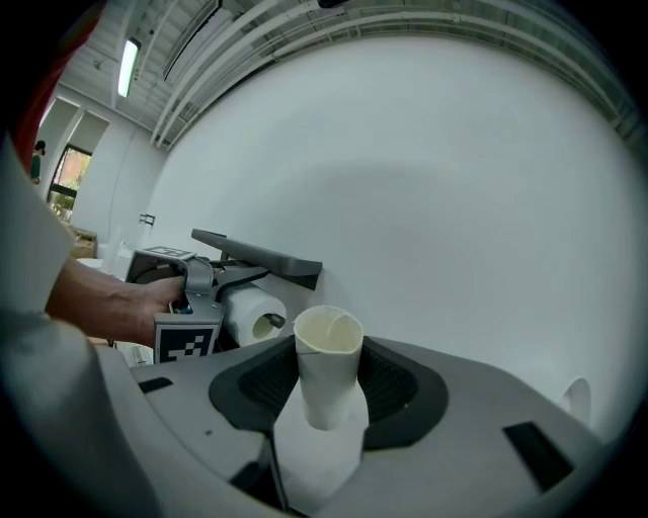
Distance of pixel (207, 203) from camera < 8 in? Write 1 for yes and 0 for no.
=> 0
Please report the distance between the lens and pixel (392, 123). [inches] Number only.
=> 9
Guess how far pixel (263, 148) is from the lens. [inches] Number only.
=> 14
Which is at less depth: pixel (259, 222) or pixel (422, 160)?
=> pixel (422, 160)
